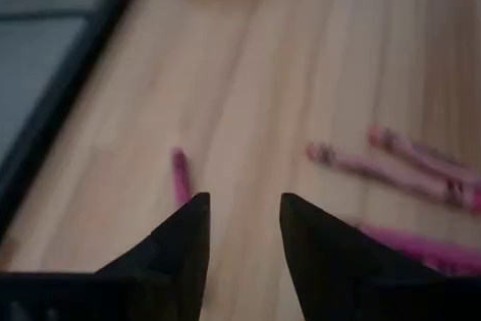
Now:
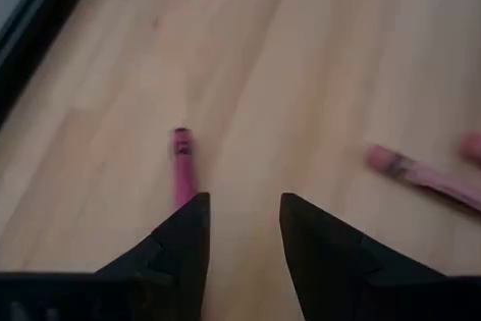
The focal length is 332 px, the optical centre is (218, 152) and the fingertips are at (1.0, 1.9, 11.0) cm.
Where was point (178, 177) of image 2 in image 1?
[178, 184]
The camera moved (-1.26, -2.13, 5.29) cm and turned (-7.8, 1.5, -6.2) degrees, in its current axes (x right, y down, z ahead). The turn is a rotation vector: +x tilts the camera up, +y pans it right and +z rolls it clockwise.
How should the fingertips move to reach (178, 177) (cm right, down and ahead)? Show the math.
Match in image 1: (178, 184)
Lens distortion: small
Without the rotation = (178, 184) rotated by (7.8, -1.5, 6.2) degrees = (169, 134)
Parallax in y = 134 − 177 = -43 px
Pixels from centre = 134 − 152 = -18 px
Depth = (focal length × move down − pixels from centre × move ahead) ÷ parallax = (332 × (-2.13) − (-18) × 5.29) ÷ (-43) = (-707.16 − (-95.22)) ÷ (-43) = -611.94 ÷ (-43) = 14.2 cm
Right of the camera = (x − centre x) × depth ÷ focal length = (178 − 218) × 14.2 ÷ 332 = -1.7 cm
Down from the camera = (y − centre y) × depth ÷ focal length = (177 − 152) × 14.2 ÷ 332 = 1.1 cm
From the fingertips = (right, down, depth) − fingertips = (-1.7, 1.1, 14.2) − (1.0, 1.9, 11.0) = (-2.7, -0.8, 3.2) cm
Would closing now pinch that exact spot? no
